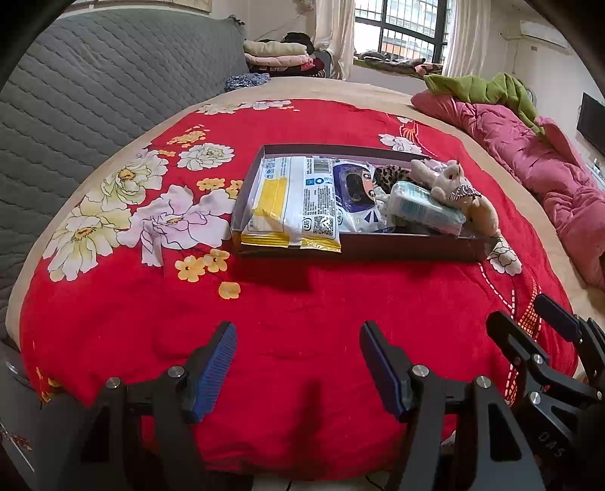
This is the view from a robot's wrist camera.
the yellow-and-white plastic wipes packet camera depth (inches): 7.3
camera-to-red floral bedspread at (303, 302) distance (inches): 7.5
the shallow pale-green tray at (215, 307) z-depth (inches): Can't see any shallow pale-green tray.
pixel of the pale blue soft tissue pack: (425, 208)
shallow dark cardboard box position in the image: (359, 247)
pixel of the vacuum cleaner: Not in the image.
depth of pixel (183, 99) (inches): 26.8
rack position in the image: No rack visible.
